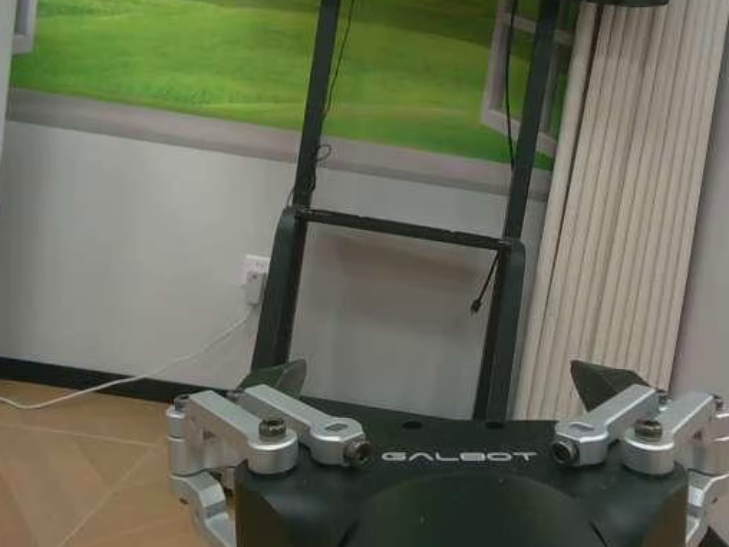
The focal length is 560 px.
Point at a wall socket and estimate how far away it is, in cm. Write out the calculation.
Position in the image: (254, 263)
Edges: (250, 305), (258, 256)
Apparent size = √((258 - 250)² + (305 - 256)²) = 50 px
Physical size ≈ 12.8 cm
Depth = focal length × physical size / apparent size = 560 × 12.8 / 50 = 143.4 cm
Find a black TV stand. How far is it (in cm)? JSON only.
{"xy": [277, 323], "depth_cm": 123.3}
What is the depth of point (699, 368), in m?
1.315
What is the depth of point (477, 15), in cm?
144.2
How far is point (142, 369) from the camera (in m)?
1.512
